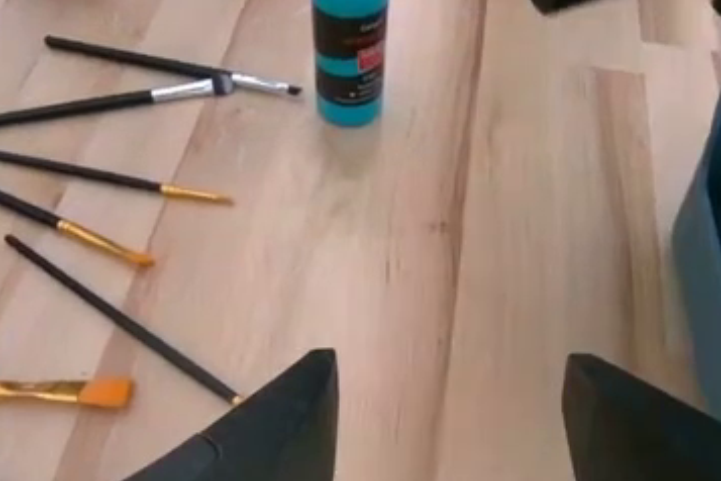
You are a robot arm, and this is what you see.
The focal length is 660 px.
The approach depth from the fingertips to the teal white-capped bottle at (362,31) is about 21.1 cm.
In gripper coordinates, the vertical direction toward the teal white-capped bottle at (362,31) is up.
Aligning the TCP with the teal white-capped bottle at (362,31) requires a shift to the left.
